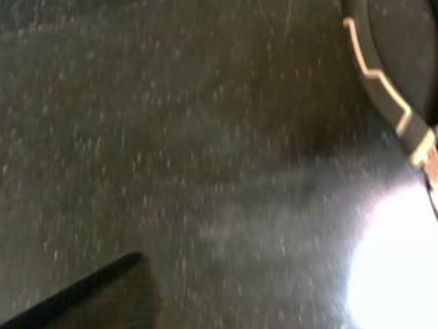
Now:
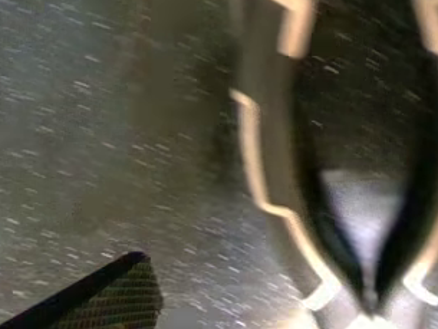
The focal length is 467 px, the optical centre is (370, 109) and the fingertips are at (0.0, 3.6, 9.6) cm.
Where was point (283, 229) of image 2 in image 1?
[378, 83]
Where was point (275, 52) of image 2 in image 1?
out of view
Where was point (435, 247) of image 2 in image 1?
out of view
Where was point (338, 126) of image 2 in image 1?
[394, 39]
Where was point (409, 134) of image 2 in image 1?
[431, 36]
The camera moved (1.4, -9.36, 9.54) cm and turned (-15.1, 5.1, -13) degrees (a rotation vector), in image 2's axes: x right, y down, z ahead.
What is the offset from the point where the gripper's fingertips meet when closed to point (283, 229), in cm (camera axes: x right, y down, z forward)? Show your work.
Match in image 1: (378, 83)
Lens distortion: small
Without the rotation = (378, 83) rotated by (15.1, -5.1, 13) degrees = (356, -47)
Shift in y = -47 - 229 = -276 px
Pixels from centre = -47 - 109 = -156 px
Depth = (focal length * move down - pixels from centre * move ahead) / shift = (467 * (-9.36) - (-156) * 9.54) / (-276) = (-4371.12 - (-1488.24)) / (-276) = -2882.88 / (-276) = 10.4 cm
Right of the camera = (x - centre x) * depth / focal length = (283 - 370) * 10.4 / 467 = -1.9 cm
Down from the camera = (y - centre y) * depth / focal length = (229 - 109) * 10.4 / 467 = 2.7 cm
Offset = (right, down, depth) - fingertips = (-1.9, 2.7, 10.4) - (0.0, 3.6, 9.6) = (-1.9, -0.9, 0.8) cm
Between the fingers? maybe
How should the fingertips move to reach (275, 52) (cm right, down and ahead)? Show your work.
Match in image 1: out of view, so can't triangulate
Depth ~ 9.3 cm
Right of the camera = (x - centre x) * depth / focal length = (275 - 370) * 9.3 / 467 = -1.9 cm
Down from the camera = (y - centre y) * depth / focal length = (52 - 109) * 9.3 / 467 = -1.1 cm
Offset = (right, down, depth) - fingertips = (-1.9, -1.1, 9.3) - (0.0, 3.6, 9.6) = (-1.9, -4.7, -0.3) cm
Between the fingers? no
